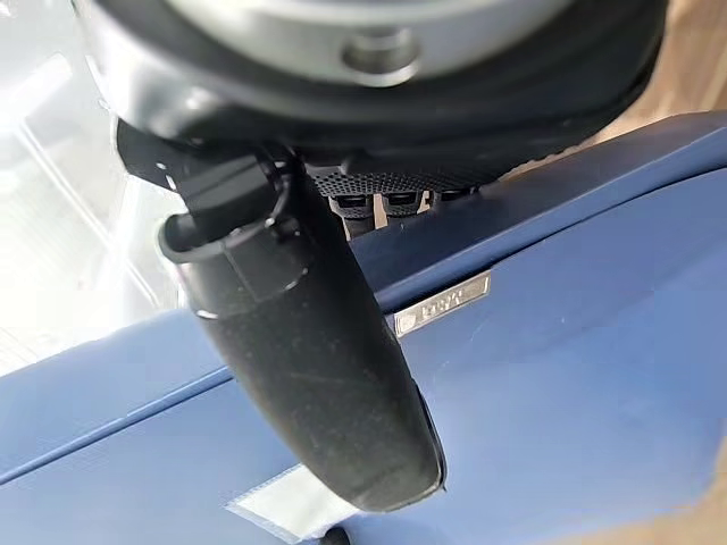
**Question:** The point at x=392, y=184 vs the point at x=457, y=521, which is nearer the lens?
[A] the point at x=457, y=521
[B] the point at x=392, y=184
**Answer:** B

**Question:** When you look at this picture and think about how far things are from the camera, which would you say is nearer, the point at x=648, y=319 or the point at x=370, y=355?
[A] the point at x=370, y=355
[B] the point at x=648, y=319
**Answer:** A

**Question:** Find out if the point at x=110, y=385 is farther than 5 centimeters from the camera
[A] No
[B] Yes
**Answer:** B

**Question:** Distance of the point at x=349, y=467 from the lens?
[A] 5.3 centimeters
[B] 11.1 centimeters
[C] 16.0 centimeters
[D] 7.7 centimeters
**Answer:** D

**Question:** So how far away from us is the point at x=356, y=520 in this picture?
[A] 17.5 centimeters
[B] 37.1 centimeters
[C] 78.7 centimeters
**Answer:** A

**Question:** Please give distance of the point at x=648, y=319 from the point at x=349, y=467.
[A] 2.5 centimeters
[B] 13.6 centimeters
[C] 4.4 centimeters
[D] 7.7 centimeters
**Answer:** B

